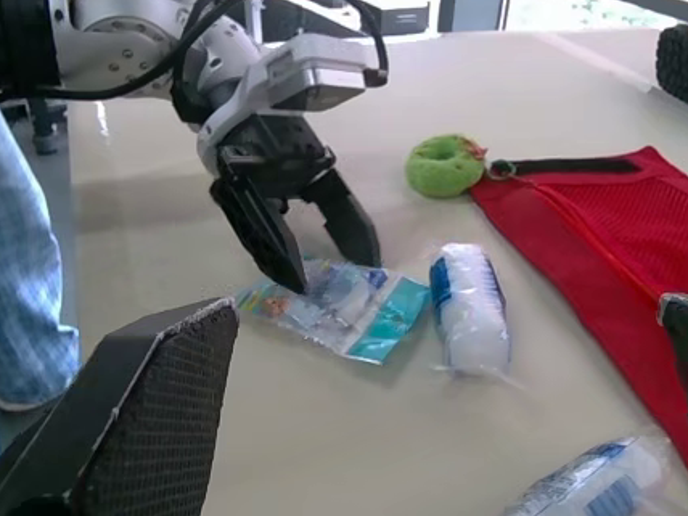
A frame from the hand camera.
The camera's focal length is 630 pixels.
camera-to-pixel (592, 66) distance: 73.0 cm.
pixel (393, 184) depth estimate: 46.5 cm.
nearer to lens (pixel (158, 431) / pixel (5, 325)): Pixel (158, 431).
pixel (34, 10) camera range: 34.7 cm.
farther one between pixel (584, 341) and pixel (52, 248): Pixel (52, 248).
